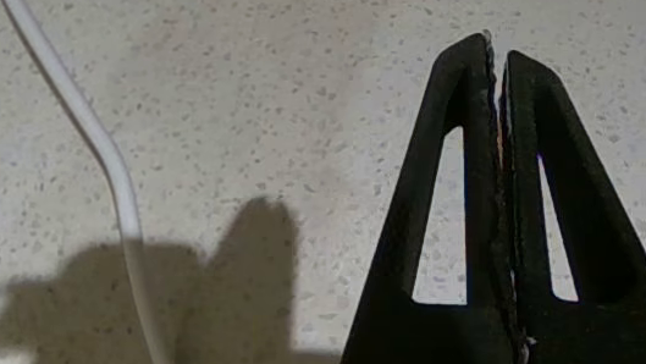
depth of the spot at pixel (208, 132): 33.4 centimeters
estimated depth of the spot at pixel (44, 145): 33.4 centimeters
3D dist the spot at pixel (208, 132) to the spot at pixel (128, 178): 3.6 centimeters
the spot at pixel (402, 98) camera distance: 34.0 centimeters
